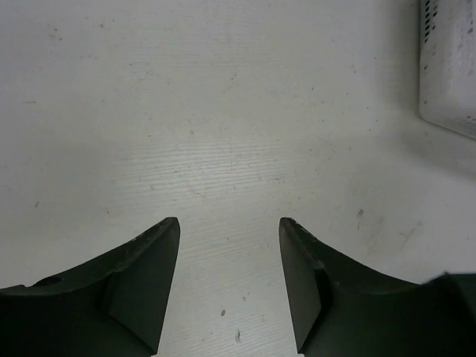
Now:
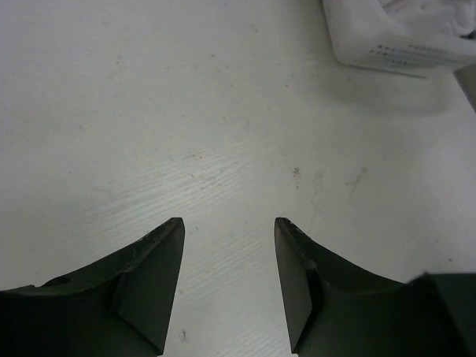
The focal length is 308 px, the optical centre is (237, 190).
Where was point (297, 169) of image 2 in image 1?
[361, 210]
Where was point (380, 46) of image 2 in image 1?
[468, 117]
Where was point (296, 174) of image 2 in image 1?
[359, 215]
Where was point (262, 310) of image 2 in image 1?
hidden
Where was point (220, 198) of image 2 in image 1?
hidden
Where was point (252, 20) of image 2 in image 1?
[353, 61]
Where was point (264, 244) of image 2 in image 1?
hidden
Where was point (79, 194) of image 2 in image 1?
[180, 193]
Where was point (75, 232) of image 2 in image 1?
hidden
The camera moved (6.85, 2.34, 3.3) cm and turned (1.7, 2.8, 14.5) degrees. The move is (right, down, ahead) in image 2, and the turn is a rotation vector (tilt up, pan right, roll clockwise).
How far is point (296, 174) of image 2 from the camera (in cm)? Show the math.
Match in image 1: (359, 215)
Lens distortion: small
Corrected for the turn = (359, 215) rotated by (-1.7, -2.8, -14.5) degrees = (346, 195)
Disparity in x = 346 - 296 = 50 px
Pixels from centre = 346 - 237 = 109 px
Depth = (focal length * move right - pixels from centre * move ahead) / disparity = (308 * 6.85 - 109 * 3.3) / 50 = (2109.8 - 359.7) / 50 = 1750.1 / 50 = 35.0 cm
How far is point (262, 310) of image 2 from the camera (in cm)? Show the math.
Match in image 1: hidden, so can't triangulate
Depth by eye ≈ 28.8 cm
